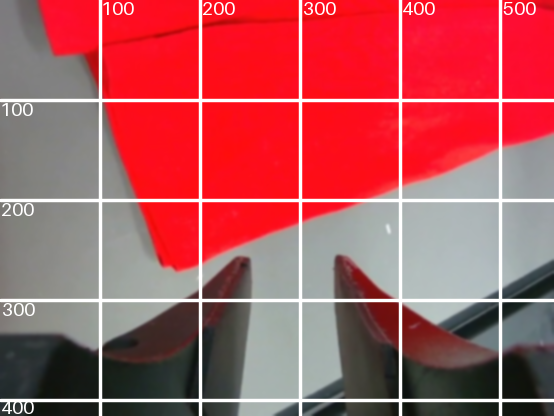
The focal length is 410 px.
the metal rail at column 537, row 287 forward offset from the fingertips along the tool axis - 13.8 centimetres.
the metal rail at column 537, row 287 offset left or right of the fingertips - 25.8 centimetres to the right.
